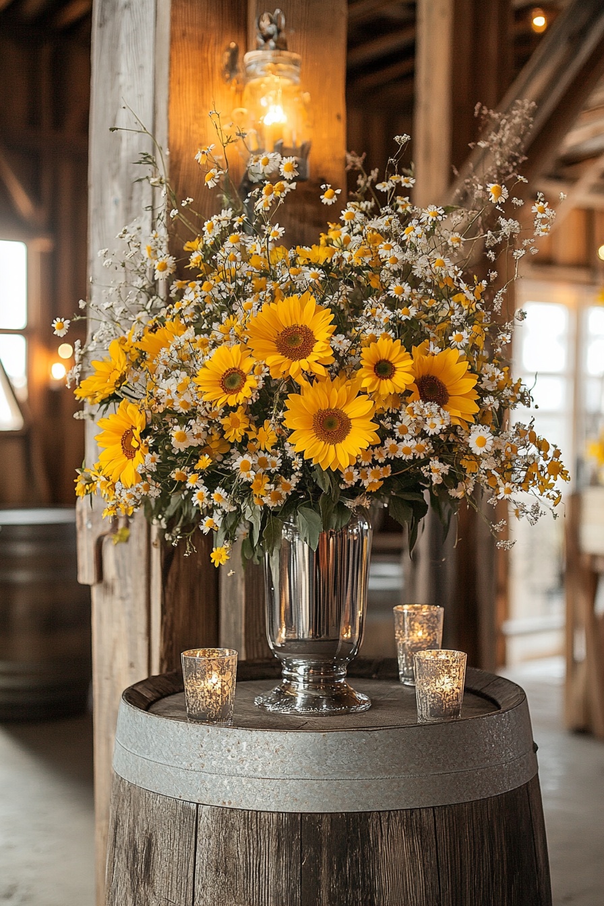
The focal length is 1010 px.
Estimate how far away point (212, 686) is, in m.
1.361
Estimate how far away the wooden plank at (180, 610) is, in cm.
195.3
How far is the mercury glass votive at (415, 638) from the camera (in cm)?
167.8
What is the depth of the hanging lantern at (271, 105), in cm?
188.9
